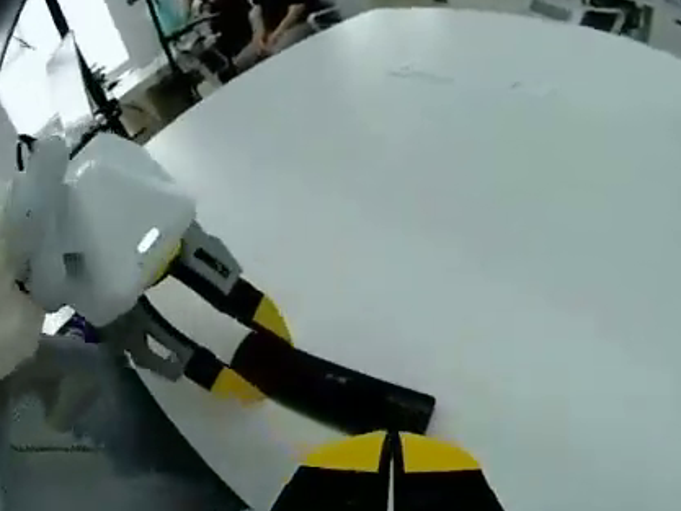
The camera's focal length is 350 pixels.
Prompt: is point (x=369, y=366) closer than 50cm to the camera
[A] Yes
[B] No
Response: [A]

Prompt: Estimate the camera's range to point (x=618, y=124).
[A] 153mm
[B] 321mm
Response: [B]

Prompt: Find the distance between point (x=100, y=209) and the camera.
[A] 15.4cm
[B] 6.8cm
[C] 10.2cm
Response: [C]

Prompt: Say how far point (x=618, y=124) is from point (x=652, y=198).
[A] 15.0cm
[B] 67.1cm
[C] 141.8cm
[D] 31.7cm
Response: [A]

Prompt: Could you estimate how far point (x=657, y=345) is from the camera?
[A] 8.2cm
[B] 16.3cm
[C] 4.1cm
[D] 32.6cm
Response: [B]

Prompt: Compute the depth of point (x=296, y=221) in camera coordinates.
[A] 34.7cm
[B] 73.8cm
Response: [A]

